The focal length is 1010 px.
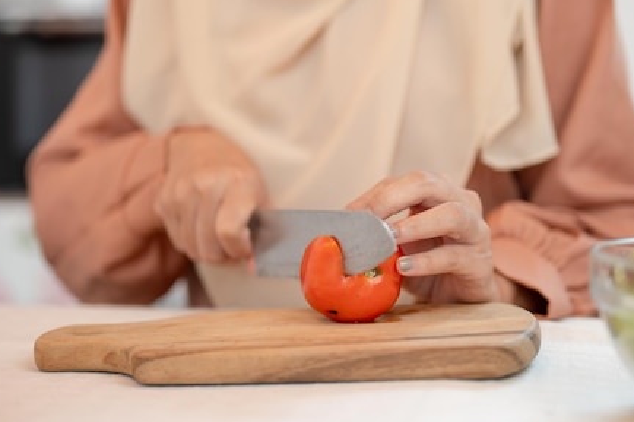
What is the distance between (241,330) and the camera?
0.74 m

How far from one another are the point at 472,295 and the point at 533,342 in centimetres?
12

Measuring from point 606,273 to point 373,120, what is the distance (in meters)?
0.49

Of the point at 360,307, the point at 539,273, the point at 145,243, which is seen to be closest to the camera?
the point at 360,307

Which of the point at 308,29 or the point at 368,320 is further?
the point at 308,29

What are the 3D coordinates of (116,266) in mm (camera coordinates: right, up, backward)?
(-233, -64, -1170)

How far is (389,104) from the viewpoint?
1.06 m

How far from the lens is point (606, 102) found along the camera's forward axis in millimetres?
1086

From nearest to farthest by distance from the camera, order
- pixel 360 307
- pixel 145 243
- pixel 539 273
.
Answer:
1. pixel 360 307
2. pixel 539 273
3. pixel 145 243

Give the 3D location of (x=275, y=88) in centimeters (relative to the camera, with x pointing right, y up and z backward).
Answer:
(-5, 14, -115)

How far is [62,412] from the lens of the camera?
2.06 feet

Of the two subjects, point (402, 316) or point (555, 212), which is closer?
point (402, 316)

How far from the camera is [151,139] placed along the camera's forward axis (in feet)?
3.78

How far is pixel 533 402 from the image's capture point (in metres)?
0.64

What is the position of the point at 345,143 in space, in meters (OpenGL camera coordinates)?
(0.03, 0.07, -1.08)

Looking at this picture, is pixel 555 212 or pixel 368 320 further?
pixel 555 212

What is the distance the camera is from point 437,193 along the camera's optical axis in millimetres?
803

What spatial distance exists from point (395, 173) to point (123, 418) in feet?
1.80

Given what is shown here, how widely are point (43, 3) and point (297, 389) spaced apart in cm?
234

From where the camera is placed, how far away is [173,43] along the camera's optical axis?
3.96 feet

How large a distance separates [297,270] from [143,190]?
0.27 meters

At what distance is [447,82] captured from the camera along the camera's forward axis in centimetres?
108

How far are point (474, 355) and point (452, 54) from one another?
0.48 meters
